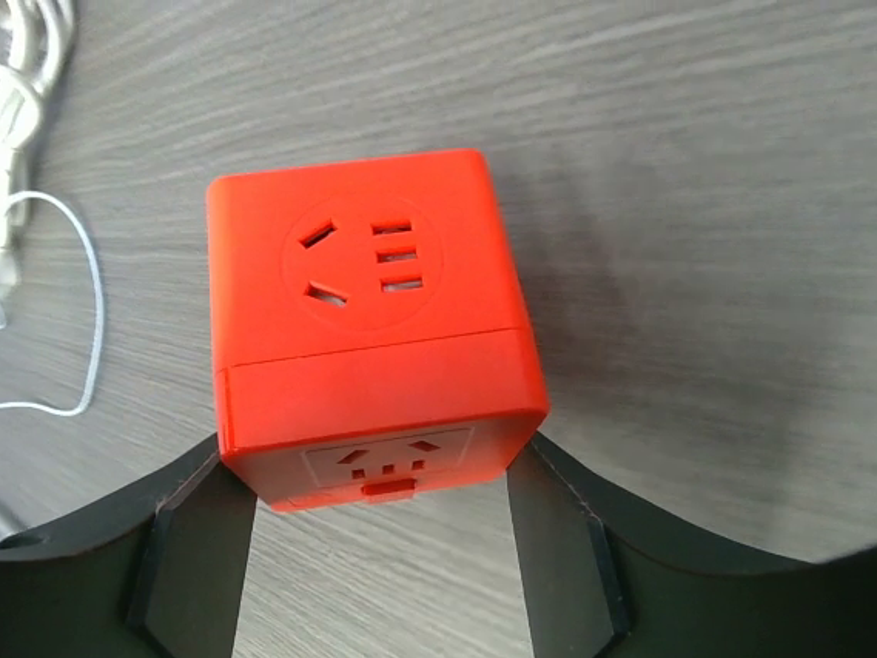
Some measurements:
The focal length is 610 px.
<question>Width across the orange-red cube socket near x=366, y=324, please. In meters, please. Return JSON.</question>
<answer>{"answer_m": 0.058}</answer>
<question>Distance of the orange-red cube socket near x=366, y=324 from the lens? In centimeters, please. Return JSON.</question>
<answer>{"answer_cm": 10.9}</answer>
